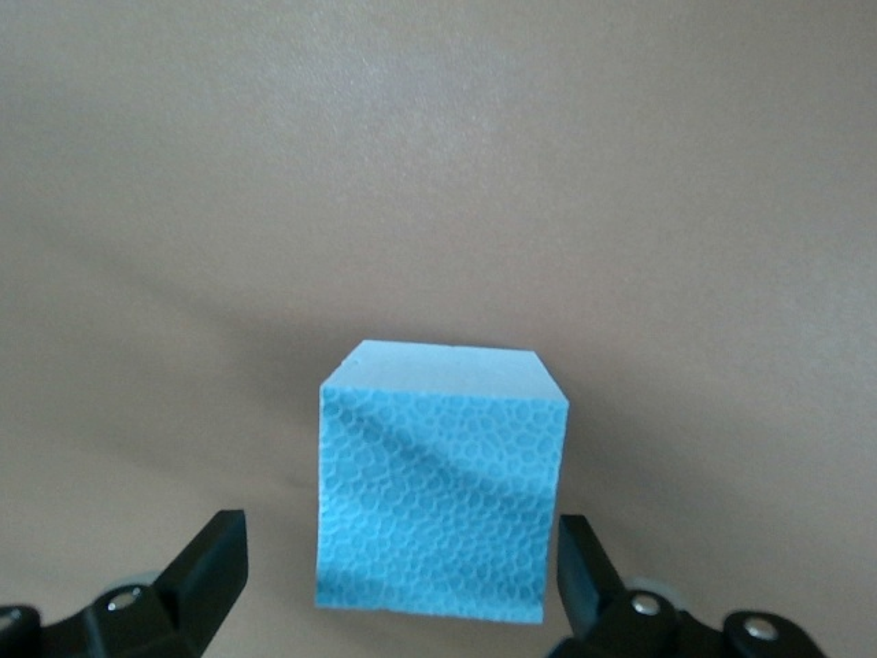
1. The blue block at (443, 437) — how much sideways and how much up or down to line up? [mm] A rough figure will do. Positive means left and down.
(-11, -38)
